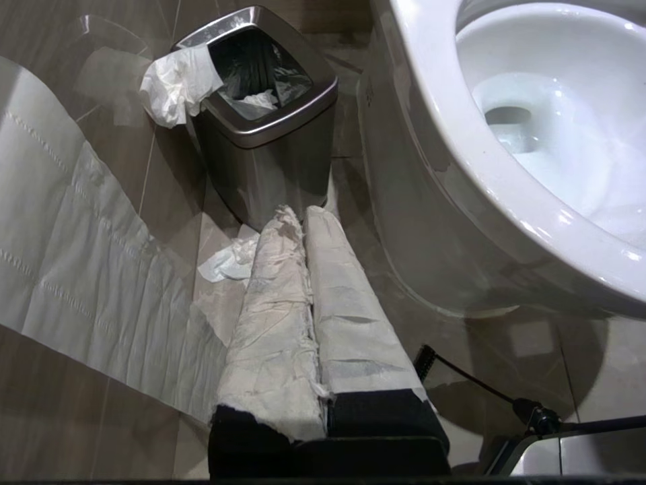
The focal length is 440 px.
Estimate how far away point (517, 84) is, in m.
0.585
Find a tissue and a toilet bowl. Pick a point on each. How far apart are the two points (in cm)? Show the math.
Tissue: pixel (182, 79), depth ≈ 58.5 cm
Toilet bowl: pixel (523, 95), depth ≈ 59.1 cm
Difference across the image ≈ 46.5 cm
Depth difference = 59.1 − 58.5 = 0.6 cm
Distance = √(difference across the image² + depth difference²) = √(46.5² + 0.6²) = 46.5 cm
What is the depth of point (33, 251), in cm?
18.5
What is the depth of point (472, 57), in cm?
53.3
